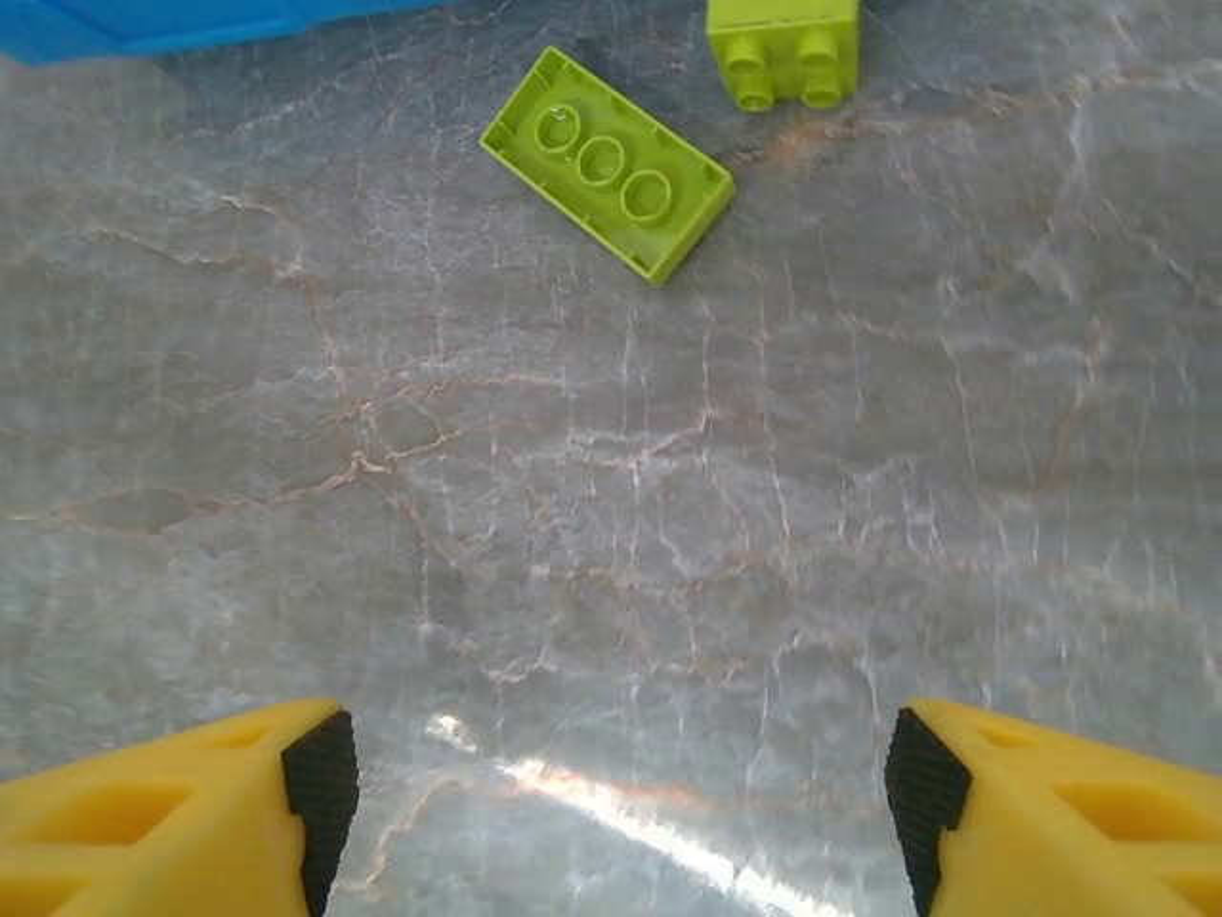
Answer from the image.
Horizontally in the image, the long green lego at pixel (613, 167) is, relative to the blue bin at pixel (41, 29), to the right.
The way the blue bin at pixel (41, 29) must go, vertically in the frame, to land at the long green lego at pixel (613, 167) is down.
